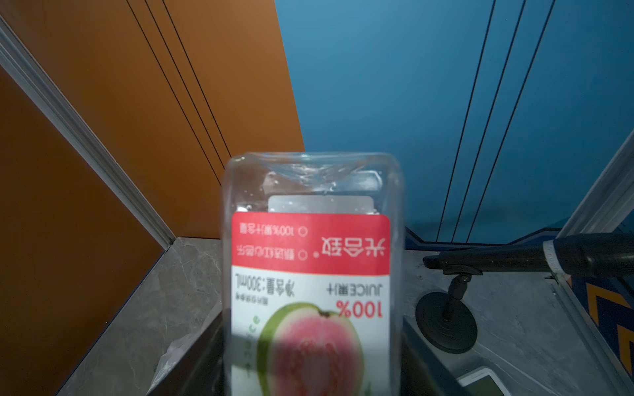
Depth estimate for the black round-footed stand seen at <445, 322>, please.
Depth: 47.0 cm.
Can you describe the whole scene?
An upside-down clear plastic juice bottle with a red and white label is held close to the camera. Behind it are orange panels on the left and blue panels on the right, each with thin dark lines. On the grey floor to the right, a black stand with a round base sits beneath a dark tube.
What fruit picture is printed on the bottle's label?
The label shows a cut fruit with pink flesh and a green rind.
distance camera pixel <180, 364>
Pixel <180, 364> sits about 6.6 cm away.
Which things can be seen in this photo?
A clear bottle with a label, a black stand with a round base, a dark tube, orange and blue panels, and a grey floor are in view.
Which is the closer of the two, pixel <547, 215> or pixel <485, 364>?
The closer one is pixel <485, 364>.
